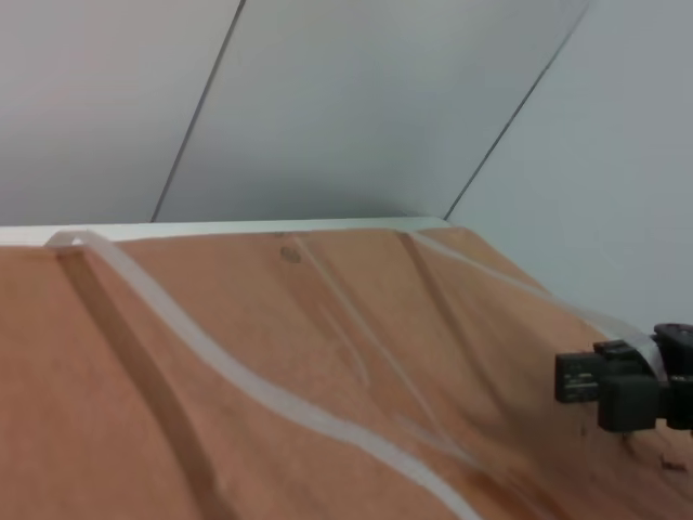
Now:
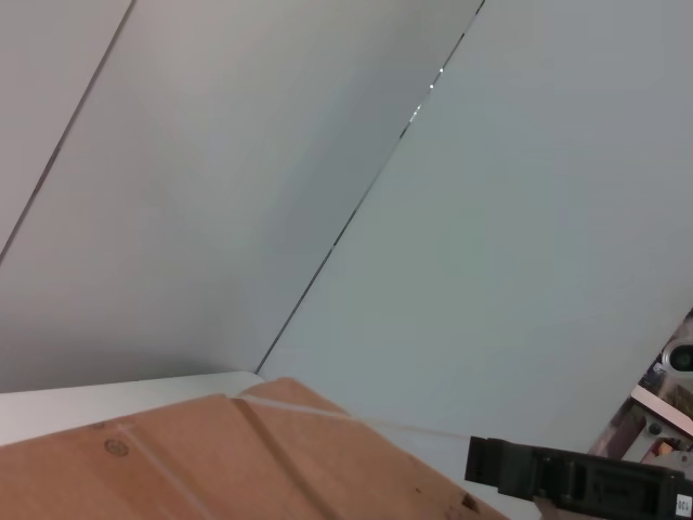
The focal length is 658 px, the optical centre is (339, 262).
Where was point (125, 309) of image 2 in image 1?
[322, 144]
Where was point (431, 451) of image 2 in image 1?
[645, 302]
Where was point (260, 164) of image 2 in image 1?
out of view
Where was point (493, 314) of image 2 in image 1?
out of view
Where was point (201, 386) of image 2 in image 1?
[395, 226]
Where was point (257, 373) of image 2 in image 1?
[445, 219]
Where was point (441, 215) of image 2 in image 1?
[681, 30]
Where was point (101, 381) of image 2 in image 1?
[300, 217]
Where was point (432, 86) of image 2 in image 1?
out of view
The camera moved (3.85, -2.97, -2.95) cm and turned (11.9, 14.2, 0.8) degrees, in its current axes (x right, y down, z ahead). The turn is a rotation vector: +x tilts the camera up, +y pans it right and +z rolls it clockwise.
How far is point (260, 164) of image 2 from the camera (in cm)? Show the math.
In image 1: out of view, so can't triangulate
Estimated depth ≈ 70.3 cm
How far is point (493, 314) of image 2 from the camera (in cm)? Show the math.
In image 1: out of view, so can't triangulate
Estimated depth ≈ 75.0 cm
